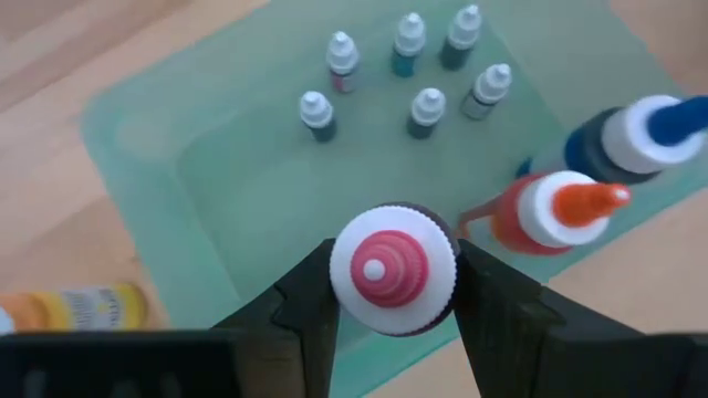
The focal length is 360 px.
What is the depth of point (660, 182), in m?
0.229
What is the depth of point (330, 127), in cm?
22.3
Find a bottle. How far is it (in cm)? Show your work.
Location: (490, 88)
Opposite edges: (476, 80), (499, 101)
Size in pixels = √((499 - 476)² + (101 - 80)²) = 31 px
Real size ≈ 1.9 cm
Distance = focal length · real size / size in pixels = 360 · 1.9 / 31 = 22.1 cm
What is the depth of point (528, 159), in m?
0.225
